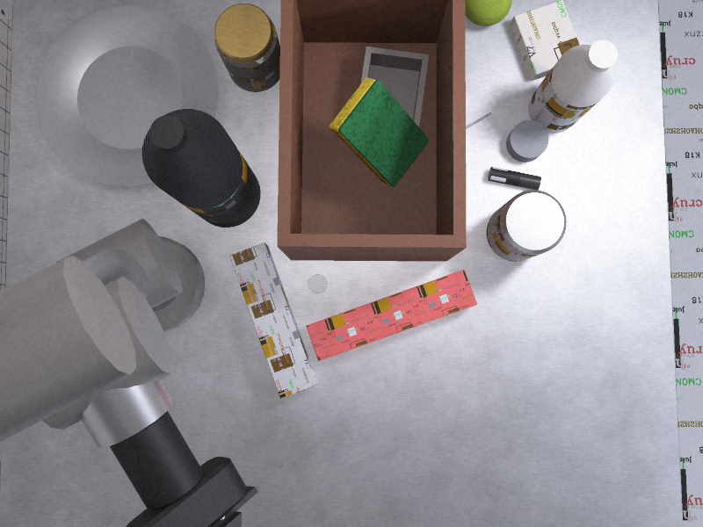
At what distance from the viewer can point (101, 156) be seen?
96.6 centimetres

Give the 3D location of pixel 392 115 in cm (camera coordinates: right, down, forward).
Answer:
(4.7, -17.0, 86.3)

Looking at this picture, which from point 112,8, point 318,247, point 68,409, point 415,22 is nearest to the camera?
point 68,409

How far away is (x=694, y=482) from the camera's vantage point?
1.714 metres

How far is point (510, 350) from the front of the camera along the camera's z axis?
953 millimetres

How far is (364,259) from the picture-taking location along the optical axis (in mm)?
945

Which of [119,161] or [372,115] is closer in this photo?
[372,115]

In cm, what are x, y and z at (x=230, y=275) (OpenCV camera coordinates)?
(-15.5, 1.5, 96.3)

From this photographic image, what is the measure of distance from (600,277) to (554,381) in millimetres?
145

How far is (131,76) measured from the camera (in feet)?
3.219

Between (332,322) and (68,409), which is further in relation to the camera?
(332,322)

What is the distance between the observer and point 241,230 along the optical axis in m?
0.968

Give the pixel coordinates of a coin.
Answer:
(317, 284)

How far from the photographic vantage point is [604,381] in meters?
0.950

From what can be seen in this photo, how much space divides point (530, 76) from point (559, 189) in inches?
5.99

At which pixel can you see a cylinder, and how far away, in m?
[527,140], 0.950 m

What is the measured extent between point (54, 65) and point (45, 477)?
1.725ft

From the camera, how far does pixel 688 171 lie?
177.4cm

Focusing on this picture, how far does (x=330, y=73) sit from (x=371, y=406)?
433mm
